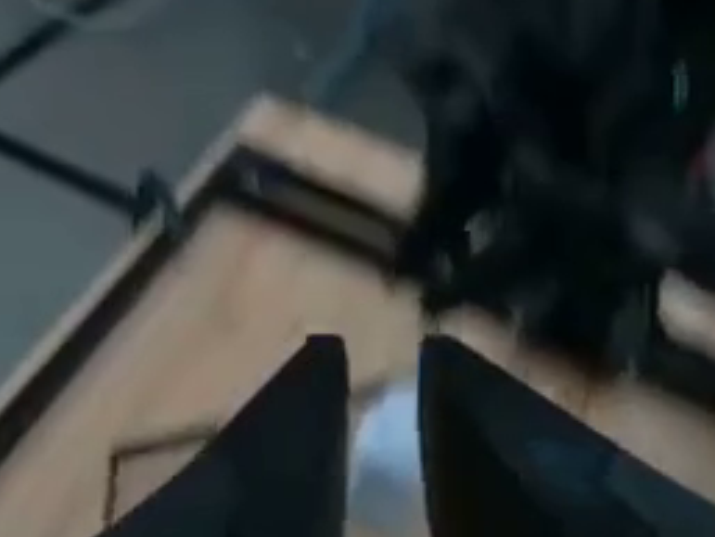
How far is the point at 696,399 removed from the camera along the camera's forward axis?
838mm

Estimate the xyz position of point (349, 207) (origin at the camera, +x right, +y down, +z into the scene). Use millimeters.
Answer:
(-9, -62, 903)

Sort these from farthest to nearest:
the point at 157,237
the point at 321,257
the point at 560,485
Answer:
the point at 321,257
the point at 157,237
the point at 560,485

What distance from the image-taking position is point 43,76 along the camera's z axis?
2.301 m

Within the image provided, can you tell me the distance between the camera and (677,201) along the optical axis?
0.315 m

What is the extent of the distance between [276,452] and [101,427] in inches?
25.15

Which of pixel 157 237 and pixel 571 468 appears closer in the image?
pixel 571 468

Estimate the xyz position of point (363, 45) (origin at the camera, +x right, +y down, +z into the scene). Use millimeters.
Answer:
(14, -635, 2548)

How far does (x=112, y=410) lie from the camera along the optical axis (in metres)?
0.688

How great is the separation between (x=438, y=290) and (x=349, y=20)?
259.9 centimetres

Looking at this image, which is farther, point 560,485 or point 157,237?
point 157,237

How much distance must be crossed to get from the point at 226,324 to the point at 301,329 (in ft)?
0.217

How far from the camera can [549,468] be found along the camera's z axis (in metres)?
0.073

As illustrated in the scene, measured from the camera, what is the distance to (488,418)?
8.3 cm

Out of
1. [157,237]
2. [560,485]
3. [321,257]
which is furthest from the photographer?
[321,257]

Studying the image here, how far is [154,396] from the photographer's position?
0.708 metres

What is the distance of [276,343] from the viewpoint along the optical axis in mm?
775

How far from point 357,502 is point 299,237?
40.9 centimetres

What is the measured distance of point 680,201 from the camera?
1.032 ft

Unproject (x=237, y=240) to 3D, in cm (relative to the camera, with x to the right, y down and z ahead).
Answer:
(-11.4, -2.7, 85.0)

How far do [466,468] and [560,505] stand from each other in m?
0.020

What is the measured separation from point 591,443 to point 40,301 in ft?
5.992
